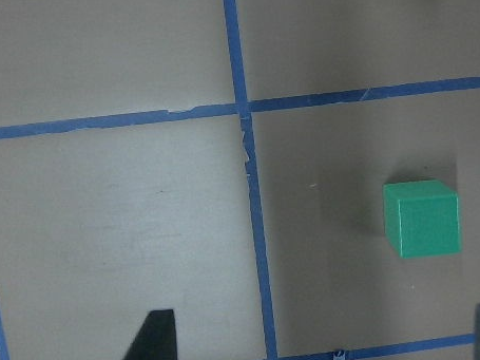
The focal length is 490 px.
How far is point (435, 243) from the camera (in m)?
0.385
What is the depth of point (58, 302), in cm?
43.2
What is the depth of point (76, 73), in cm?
39.9
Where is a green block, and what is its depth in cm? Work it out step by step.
Location: (420, 208)
Opposite edges: (419, 182), (424, 255)
Size in the image = sqrt((424 - 419)^2 + (255 - 182)^2) = 73 px
Real size ≈ 6.1 cm
Depth = focal length * real size / size in the image = 490 * 6.1 / 73 = 40.9 cm
